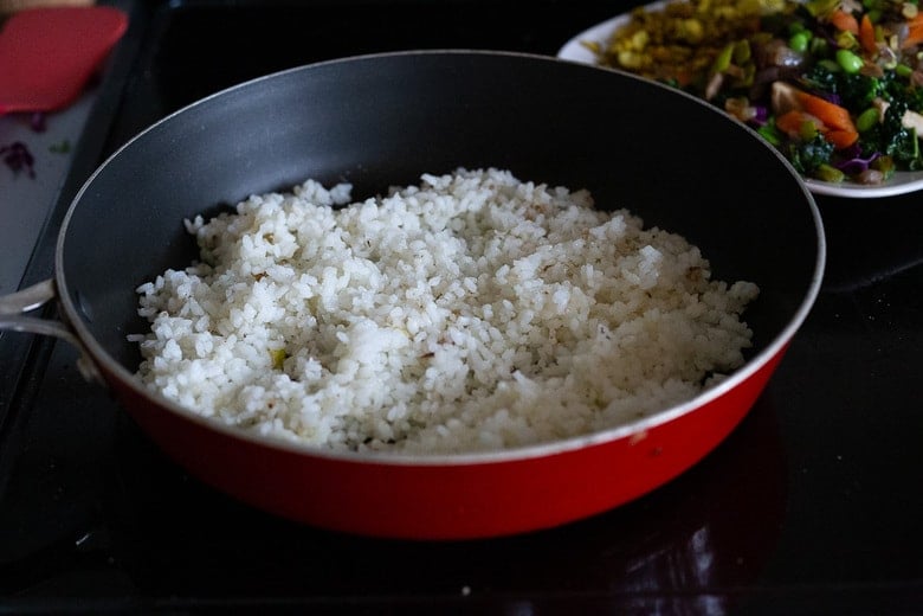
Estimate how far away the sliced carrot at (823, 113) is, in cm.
76.9
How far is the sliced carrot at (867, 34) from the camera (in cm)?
80.5
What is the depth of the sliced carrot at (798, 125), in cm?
77.4
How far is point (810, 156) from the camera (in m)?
0.756
